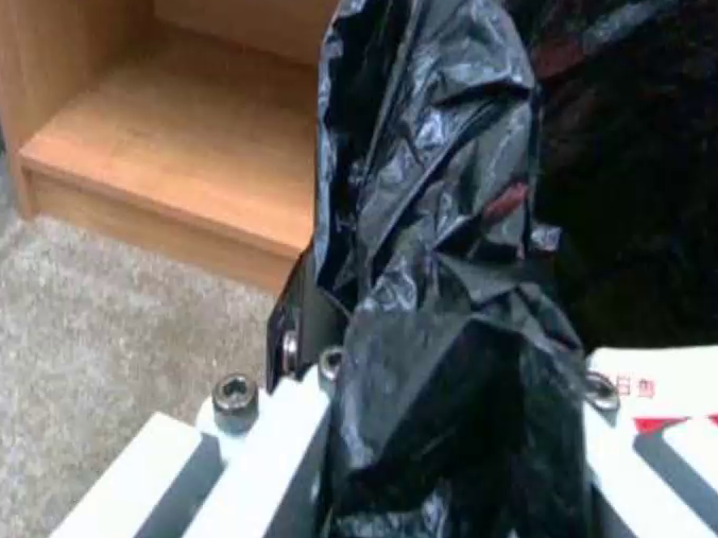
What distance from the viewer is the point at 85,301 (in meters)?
0.506

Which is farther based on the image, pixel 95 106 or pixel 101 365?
pixel 95 106

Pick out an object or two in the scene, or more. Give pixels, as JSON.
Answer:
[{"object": "black liner", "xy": [447, 211]}]

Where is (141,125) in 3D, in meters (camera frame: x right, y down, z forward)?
(-0.249, -0.123, 0.573)

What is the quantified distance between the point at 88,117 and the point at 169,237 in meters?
0.146

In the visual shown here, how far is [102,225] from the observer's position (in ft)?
1.807

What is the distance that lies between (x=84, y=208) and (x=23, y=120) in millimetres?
89

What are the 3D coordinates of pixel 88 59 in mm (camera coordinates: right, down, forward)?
(-322, -187, 589)

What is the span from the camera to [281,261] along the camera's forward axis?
0.534 metres

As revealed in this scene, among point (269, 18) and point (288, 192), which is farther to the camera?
point (269, 18)

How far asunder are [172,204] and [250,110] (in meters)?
0.162

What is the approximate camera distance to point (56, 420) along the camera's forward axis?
0.432 metres

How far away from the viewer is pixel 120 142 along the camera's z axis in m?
0.550

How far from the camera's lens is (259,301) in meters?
0.550

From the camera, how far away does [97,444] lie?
0.427 m

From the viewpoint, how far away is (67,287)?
20.13 inches

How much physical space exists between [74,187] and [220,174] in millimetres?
154

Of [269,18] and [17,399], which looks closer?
[17,399]
